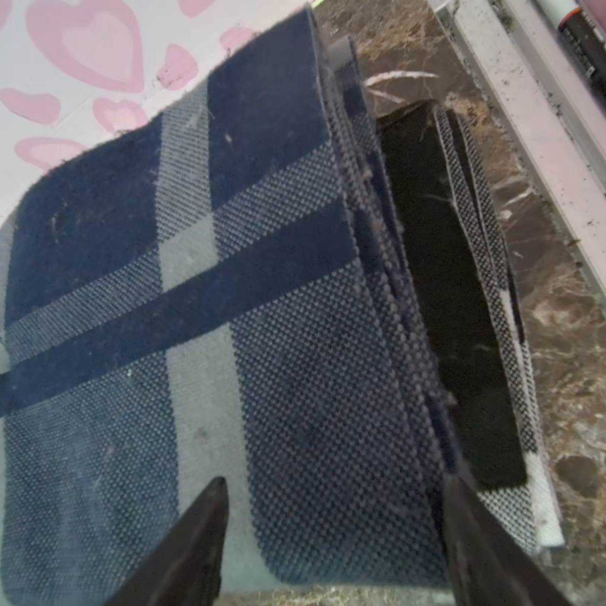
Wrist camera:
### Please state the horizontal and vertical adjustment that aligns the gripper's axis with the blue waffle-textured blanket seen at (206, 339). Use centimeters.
left 4.8 / up 2.0

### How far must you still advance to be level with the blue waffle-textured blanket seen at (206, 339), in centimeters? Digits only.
4.5

